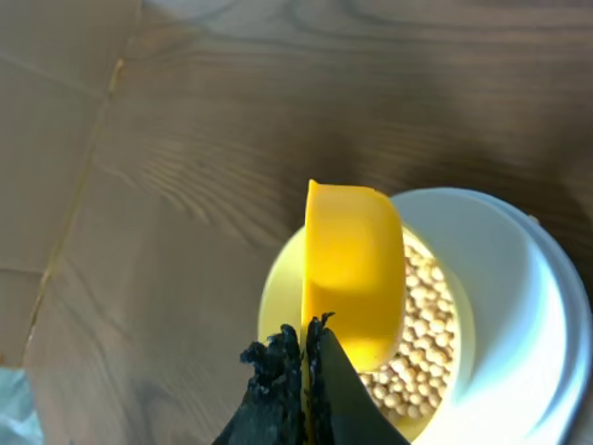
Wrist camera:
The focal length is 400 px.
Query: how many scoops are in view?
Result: Just one
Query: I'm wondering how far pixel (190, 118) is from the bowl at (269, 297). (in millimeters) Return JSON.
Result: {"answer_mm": 374}
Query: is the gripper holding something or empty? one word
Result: Holding
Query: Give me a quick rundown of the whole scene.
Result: A dark gripper is holding a yellow-orange scoop over a pale-yellow bowl of small round beige beans or pellets. A pale blue-white round dish sits right next to the bowl on a dark wood-grain surface. Light tiles with yellowish grout lines show at the left, with a bit of light blue in the bottom-left corner.
